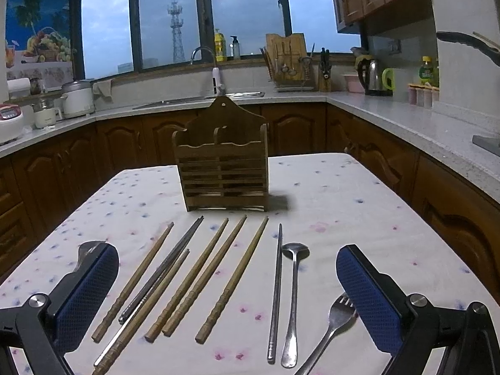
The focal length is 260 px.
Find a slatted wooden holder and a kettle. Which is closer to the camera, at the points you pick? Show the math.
Slatted wooden holder: at (222, 149), depth ≈ 40.6 cm
Kettle: at (377, 79), depth ≈ 129.0 cm
Comparison: 40.6 < 129.0
Closer to the camera: slatted wooden holder
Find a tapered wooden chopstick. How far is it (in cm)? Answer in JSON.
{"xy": [205, 330], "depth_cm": 21.7}
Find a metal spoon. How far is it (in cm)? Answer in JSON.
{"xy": [297, 250], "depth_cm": 31.3}
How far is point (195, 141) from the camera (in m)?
0.467
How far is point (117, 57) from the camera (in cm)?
207.9
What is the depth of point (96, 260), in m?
0.083
